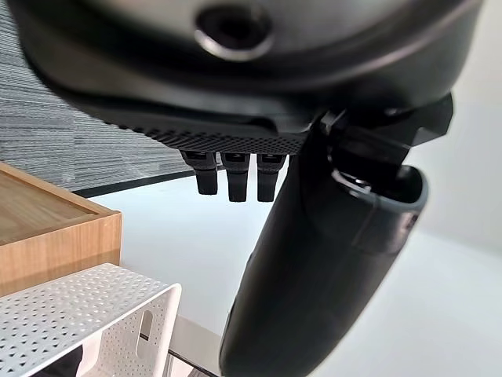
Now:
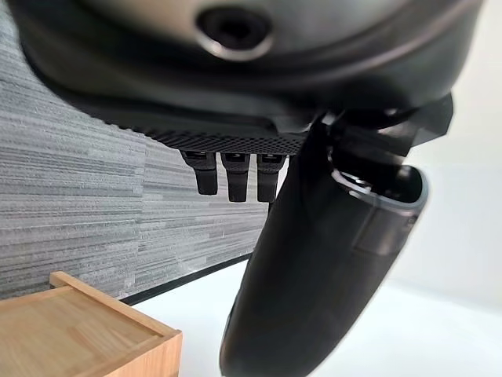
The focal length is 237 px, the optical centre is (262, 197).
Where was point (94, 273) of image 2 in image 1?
[23, 161]
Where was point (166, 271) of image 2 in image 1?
[112, 171]
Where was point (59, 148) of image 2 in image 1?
out of view
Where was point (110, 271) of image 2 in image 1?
[42, 161]
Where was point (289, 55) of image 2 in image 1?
on the gripper
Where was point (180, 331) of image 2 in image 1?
[118, 212]
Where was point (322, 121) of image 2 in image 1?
on the gripper
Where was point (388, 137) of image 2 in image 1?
on the gripper
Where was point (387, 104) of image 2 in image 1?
on the gripper
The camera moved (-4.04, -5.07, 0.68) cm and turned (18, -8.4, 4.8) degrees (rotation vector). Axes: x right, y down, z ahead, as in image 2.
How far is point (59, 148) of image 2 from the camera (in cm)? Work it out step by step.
Same point in image 1: out of view, so can't triangulate
Depth ≈ 59.1 cm
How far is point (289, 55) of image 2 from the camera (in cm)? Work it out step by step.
Same point in image 1: it moves with the camera, so can't triangulate
Depth ≈ 4.5 cm
